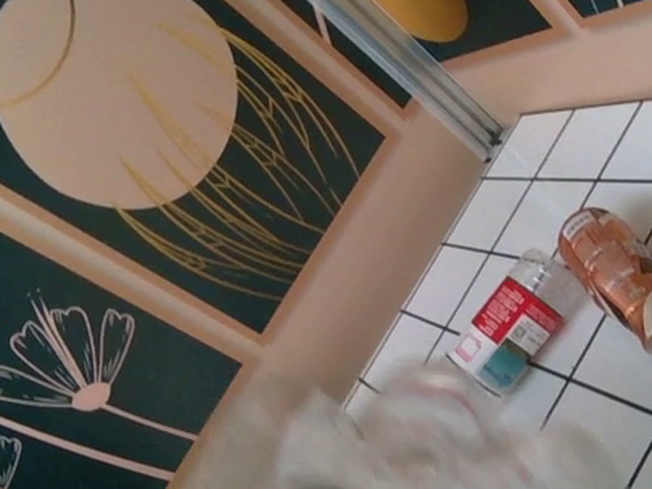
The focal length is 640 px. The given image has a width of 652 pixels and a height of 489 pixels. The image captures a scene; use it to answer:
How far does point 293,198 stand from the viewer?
817 millimetres

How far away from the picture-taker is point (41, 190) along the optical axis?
71.4 cm

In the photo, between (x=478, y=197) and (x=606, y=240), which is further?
(x=478, y=197)

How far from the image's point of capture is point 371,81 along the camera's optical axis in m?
0.841

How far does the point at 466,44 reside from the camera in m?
0.757

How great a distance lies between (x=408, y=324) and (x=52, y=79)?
0.468 metres

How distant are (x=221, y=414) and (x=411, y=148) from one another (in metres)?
0.428

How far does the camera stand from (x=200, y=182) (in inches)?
30.50

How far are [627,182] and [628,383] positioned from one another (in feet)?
0.710

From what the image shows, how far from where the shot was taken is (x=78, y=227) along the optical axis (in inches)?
28.75

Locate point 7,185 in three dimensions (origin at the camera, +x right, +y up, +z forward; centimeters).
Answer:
(-32.7, 5.9, 70.2)

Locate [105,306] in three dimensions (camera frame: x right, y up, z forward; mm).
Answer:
(-247, -72, 746)

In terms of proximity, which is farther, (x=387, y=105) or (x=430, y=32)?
(x=387, y=105)

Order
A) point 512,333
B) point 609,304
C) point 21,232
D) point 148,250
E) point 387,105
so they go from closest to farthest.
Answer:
1. point 609,304
2. point 512,333
3. point 21,232
4. point 148,250
5. point 387,105

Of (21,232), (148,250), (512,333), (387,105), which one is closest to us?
(512,333)

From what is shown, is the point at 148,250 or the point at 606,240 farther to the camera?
the point at 148,250

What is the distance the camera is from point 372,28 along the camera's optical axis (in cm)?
81.3

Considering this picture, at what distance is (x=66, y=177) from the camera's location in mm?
723

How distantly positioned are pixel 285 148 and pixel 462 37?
24.9 cm

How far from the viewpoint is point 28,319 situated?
2.352 ft

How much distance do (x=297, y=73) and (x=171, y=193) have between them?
21.2 centimetres

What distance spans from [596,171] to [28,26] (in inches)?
23.49

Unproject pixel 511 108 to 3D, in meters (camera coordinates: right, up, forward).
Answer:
(0.241, 0.176, 0.823)
